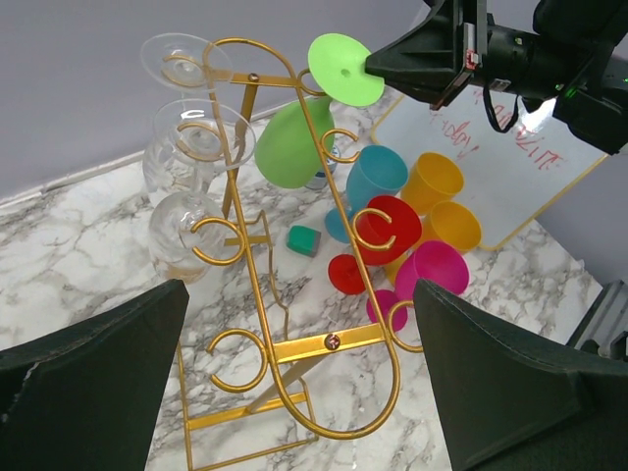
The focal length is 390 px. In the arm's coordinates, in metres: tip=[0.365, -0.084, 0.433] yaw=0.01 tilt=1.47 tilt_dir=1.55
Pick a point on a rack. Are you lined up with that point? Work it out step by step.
Rack: at (301, 353)
Where the gripper would land if it went straight down: (262, 353)
Offset right in the image ~ 0.022 m
Offset up in the image ~ 0.001 m
Image right, in the arm's axes = (cos(yaw), sin(yaw)) = (cos(0.01), sin(0.01)) = (1.000, 0.010)
Image up, in the arm's axes = (-sin(yaw), cos(yaw)) = (-0.010, 1.000)
Move = offset right * image right + offset up * image up = 0.022 * (1.000, 0.010) + 0.001 * (-0.010, 1.000) = (0.022, 0.001) m
Target = tip + move = (0.365, -0.084) + (0.022, 0.001) = (0.387, -0.083) m
Distance to move = sqrt(0.022**2 + 0.001**2) = 0.022 m
Lined up (within 0.02 m)? 0.022 >= 0.02, so no
